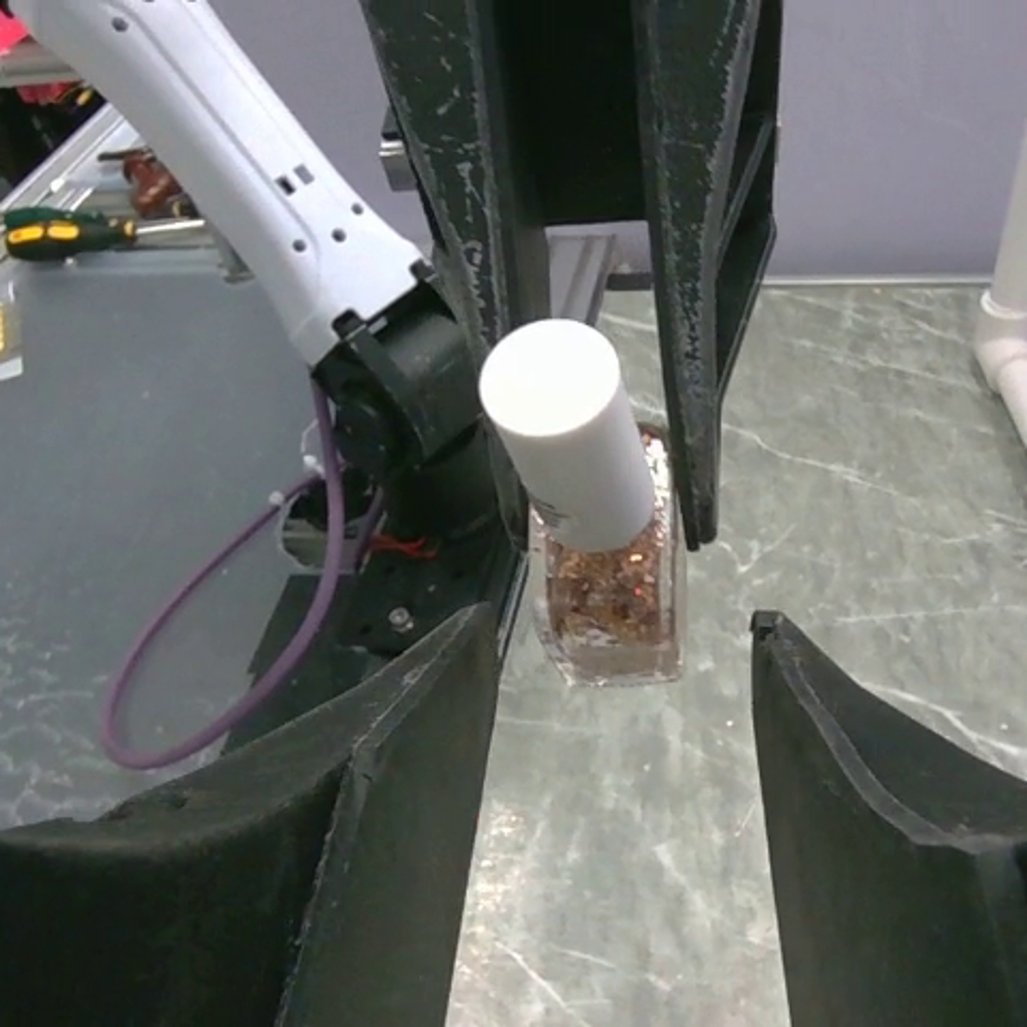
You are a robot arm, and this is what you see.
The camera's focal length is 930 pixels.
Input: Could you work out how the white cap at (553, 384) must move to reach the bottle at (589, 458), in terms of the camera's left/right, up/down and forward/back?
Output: Right by 0.4 centimeters, then down by 0.8 centimeters, then forward by 0.4 centimeters.
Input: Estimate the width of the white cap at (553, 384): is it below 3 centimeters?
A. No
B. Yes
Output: B.
